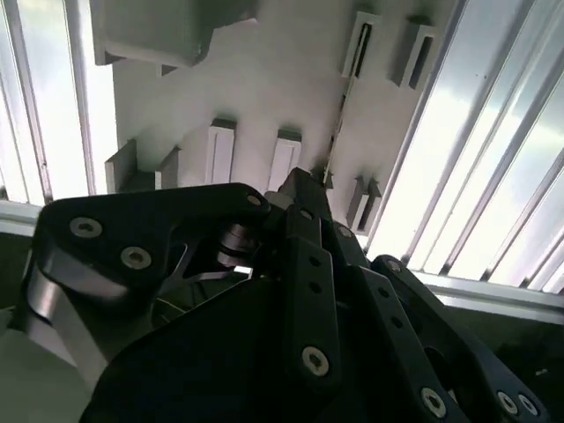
From where the picture was taken, point (321, 97) is about 24cm away.
The distance between the lens and point (153, 349) is 6cm.
The estimated depth of point (218, 169) from the camera is 26cm.
The nearer to the camera, of point (105, 343) and point (401, 281), is point (105, 343).
